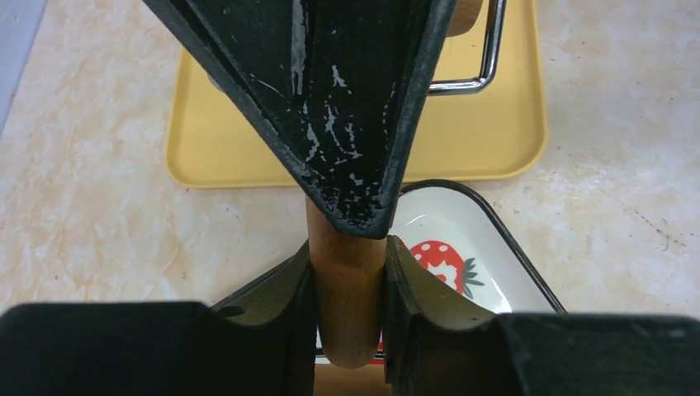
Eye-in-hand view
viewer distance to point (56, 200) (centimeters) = 35
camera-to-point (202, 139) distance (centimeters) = 32
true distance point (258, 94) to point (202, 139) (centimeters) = 28
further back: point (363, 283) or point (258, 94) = point (363, 283)
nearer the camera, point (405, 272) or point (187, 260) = point (405, 272)
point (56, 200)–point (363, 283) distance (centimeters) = 38
